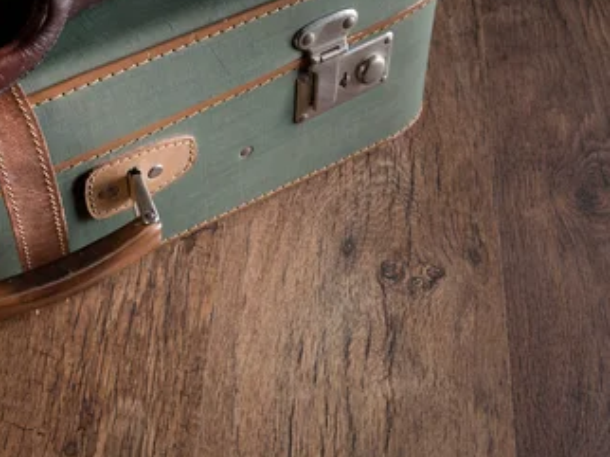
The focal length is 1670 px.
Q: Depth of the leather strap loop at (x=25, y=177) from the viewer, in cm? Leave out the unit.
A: 95.9
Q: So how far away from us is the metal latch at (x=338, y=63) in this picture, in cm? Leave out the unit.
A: 105.0
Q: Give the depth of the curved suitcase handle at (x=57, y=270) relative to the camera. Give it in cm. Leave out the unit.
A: 97.4
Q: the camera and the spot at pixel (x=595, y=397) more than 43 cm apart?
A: Yes.
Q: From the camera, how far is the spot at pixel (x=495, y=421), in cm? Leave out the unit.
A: 102.0
